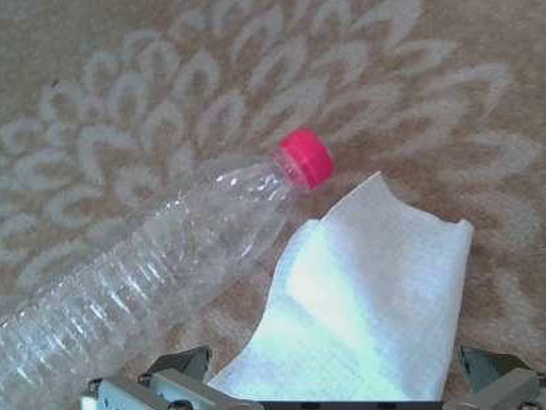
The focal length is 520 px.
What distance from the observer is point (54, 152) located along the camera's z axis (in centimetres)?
42.5

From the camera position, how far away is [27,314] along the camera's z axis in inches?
10.07

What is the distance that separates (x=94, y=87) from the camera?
45.4 cm

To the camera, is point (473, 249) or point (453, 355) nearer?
point (453, 355)

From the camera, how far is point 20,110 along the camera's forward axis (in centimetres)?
47.6

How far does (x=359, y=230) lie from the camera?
0.865ft

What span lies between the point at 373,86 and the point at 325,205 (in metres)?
0.093

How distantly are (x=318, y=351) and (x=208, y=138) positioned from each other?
183mm

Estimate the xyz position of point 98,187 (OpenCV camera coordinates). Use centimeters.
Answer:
(-12.5, -1.2, 38.5)

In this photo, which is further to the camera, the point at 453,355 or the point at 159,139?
the point at 159,139

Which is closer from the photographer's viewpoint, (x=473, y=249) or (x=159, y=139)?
(x=473, y=249)

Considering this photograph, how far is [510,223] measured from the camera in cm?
25.7

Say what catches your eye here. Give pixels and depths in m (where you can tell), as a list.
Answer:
- wrapper (355, 299): 0.245 m
- clear bottle (118, 299)

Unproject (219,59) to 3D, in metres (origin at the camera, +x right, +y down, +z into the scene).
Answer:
(-0.040, -0.112, 0.413)

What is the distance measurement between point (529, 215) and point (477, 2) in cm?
16.9

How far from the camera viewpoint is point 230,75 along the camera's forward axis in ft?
1.307

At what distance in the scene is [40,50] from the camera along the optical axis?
1.707ft

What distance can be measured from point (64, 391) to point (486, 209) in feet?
0.769
